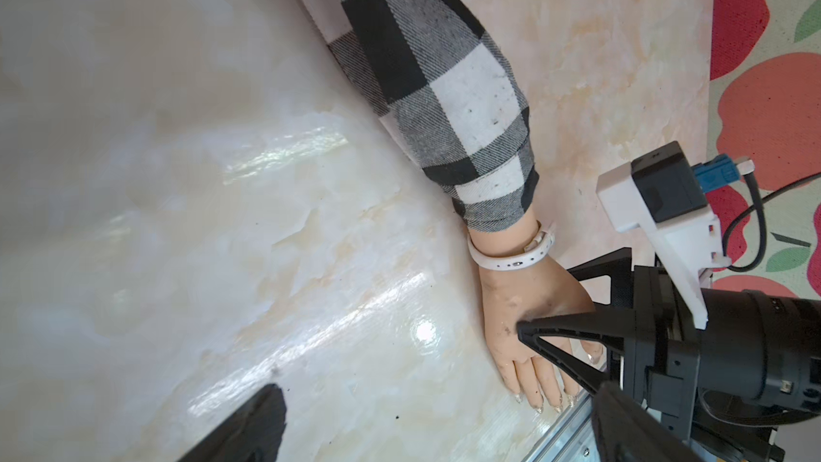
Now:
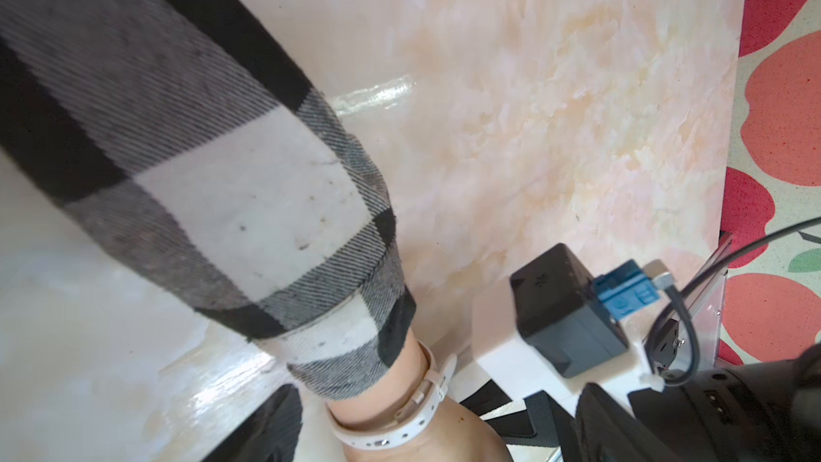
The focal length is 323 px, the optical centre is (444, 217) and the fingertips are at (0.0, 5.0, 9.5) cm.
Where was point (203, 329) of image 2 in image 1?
[304, 219]
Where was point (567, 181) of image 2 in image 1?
[571, 157]
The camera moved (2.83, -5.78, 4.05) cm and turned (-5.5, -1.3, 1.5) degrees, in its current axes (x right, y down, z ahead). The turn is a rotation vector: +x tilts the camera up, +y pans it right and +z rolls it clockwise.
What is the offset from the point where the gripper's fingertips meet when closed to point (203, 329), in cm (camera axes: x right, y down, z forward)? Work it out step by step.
In image 1: (304, 219)
Lens distortion: small
Without the rotation = (304, 219) rotated by (5.5, 1.3, -1.5) degrees = (312, 192)
Parallax in y = 192 - 329 = -137 px
Pixels from centre = 192 - 217 = -25 px
Depth = (focal length * move down - pixels from centre * move ahead) / parallax = (323 * (-5.78) - (-25) * 4.05) / (-137) = (-1866.94 - (-101.25)) / (-137) = -1765.69 / (-137) = 12.9 cm
Right of the camera ~ -9.6 cm
Down from the camera ~ 4.2 cm
From the fingertips = (right, down, depth) - fingertips = (-9.6, 4.2, 12.9) - (0.0, 5.0, 9.5) = (-9.6, -0.8, 3.4) cm
Would the fingertips close on that exact spot? no
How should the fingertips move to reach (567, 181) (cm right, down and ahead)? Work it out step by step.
In image 1: (571, 157)
Lens distortion: small
Without the rotation = (571, 157) rotated by (5.5, 1.3, -1.5) degrees = (581, 120)
Parallax in y = 120 - 181 = -61 px
Pixels from centre = 120 - 217 = -97 px
Depth = (focal length * move down - pixels from centre * move ahead) / parallax = (323 * (-5.78) - (-97) * 4.05) / (-61) = (-1866.94 - (-392.85)) / (-61) = -1474.09 / (-61) = 24.2 cm
Right of the camera ~ 9.3 cm
Down from the camera ~ -2.5 cm
From the fingertips = (right, down, depth) - fingertips = (9.3, -2.5, 24.2) - (0.0, 5.0, 9.5) = (9.3, -7.5, 14.7) cm
Would the fingertips close on that exact spot? no
